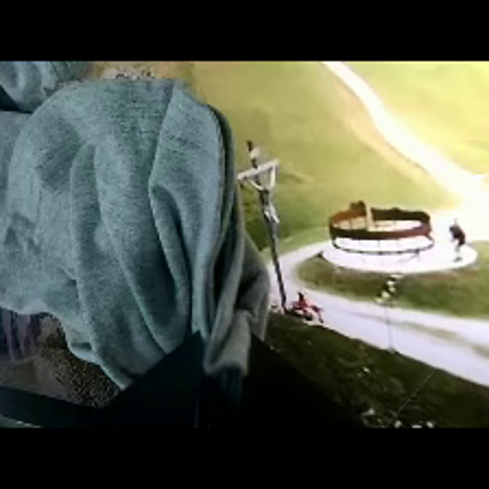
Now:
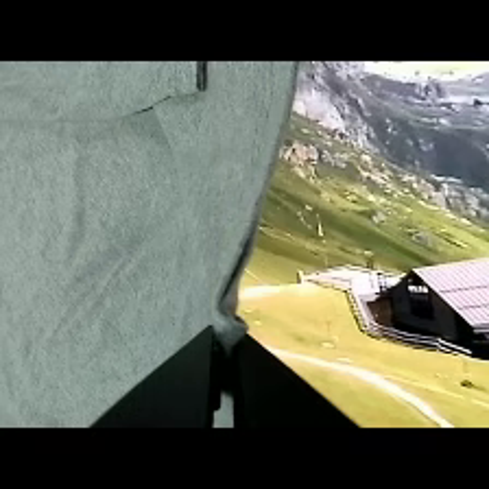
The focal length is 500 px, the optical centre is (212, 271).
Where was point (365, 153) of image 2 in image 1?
out of view
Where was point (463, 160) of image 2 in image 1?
out of view
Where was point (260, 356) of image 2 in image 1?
on the gripper
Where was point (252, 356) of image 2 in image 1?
on the gripper
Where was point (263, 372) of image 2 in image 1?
on the gripper
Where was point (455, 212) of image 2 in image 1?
out of view
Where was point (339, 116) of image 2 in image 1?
out of view
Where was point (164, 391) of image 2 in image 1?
on the gripper
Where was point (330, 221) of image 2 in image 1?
out of view
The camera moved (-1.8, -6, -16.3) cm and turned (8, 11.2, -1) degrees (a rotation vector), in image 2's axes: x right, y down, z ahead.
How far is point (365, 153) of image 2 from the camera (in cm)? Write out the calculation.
Same point in image 1: out of view, so can't triangulate
Depth by eye ≈ 33.6 cm
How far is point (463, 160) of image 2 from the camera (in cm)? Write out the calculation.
Same point in image 1: out of view, so can't triangulate
Depth by eye ≈ 30.7 cm
